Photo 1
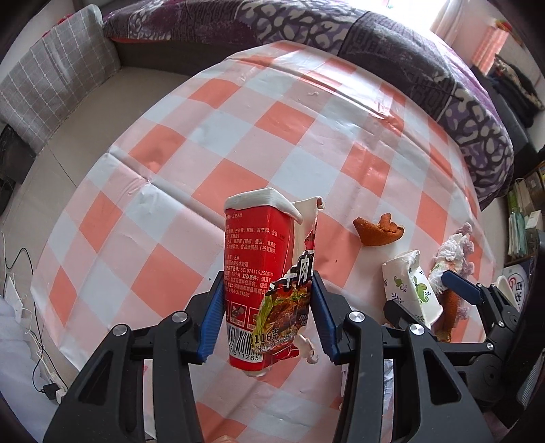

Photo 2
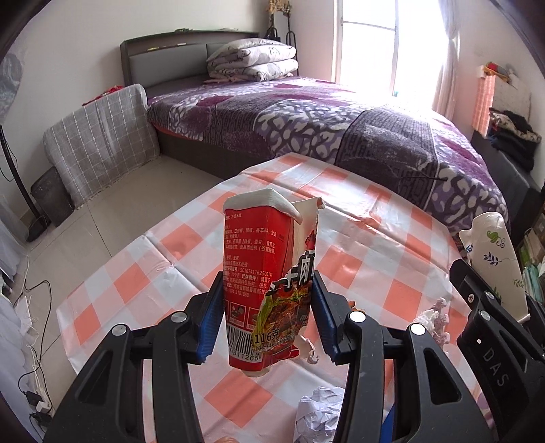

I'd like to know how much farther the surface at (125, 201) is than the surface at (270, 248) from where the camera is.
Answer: 0.763 metres farther.
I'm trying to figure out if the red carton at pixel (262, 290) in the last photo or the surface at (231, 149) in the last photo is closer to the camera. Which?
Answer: The red carton at pixel (262, 290) in the last photo is closer to the camera.
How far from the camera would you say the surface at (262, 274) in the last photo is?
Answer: 0.091 metres from the camera.
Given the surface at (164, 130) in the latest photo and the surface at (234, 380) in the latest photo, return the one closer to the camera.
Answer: The surface at (234, 380) in the latest photo is closest.
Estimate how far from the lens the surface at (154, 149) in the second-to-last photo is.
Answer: The depth is 0.209 metres.
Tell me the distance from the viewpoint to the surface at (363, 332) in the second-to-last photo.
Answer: Maybe 0.065 metres.
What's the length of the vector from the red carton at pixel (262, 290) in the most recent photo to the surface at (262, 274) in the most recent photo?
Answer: About 0.007 metres apart.
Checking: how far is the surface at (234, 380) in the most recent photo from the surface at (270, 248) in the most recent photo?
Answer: I'd say 0.186 metres.
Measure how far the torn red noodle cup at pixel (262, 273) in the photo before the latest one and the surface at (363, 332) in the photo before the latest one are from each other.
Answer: Looks like 0.050 metres.
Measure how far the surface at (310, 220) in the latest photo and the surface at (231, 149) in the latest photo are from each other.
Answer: I'd say 0.696 metres.
